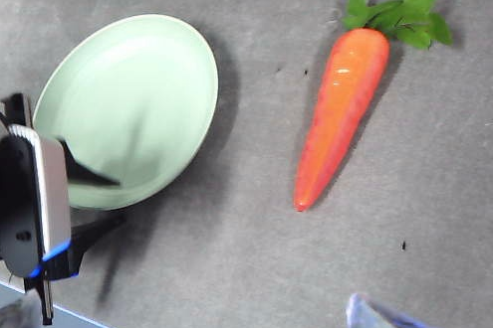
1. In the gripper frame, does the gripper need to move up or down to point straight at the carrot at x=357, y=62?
Up
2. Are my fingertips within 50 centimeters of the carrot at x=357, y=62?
Yes
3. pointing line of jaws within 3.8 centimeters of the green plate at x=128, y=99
No
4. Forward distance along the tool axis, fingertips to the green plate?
34.4 centimeters
